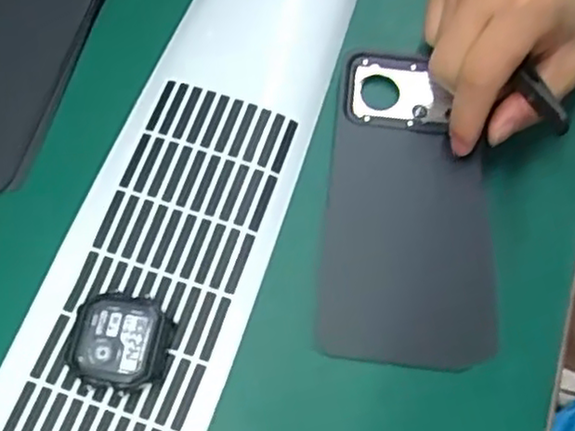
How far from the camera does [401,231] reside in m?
0.340

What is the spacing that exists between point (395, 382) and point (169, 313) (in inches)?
4.13

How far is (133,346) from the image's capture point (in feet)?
1.002

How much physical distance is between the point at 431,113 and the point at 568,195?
77mm

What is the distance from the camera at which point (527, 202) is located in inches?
13.42

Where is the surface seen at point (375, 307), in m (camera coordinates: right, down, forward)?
(0.041, 0.043, 0.326)

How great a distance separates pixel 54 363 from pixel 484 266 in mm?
200

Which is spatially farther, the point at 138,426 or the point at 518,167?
the point at 518,167

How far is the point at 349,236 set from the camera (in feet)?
1.108

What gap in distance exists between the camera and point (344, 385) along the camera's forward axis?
1.009 feet

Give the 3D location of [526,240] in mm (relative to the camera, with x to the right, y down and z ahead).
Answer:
(114, 12, 335)

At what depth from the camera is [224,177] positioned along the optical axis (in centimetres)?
33.7

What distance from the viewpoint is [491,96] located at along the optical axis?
0.313 m

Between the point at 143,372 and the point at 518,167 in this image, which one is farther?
the point at 518,167

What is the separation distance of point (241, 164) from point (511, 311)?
0.143 meters

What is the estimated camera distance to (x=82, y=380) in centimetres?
30.2

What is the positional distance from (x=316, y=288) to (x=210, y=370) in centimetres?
6.1

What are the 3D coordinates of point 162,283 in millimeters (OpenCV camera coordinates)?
(-57, 31, 323)

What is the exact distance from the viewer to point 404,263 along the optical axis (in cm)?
33.6

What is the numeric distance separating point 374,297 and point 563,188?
0.108m

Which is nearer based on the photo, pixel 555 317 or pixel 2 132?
pixel 555 317
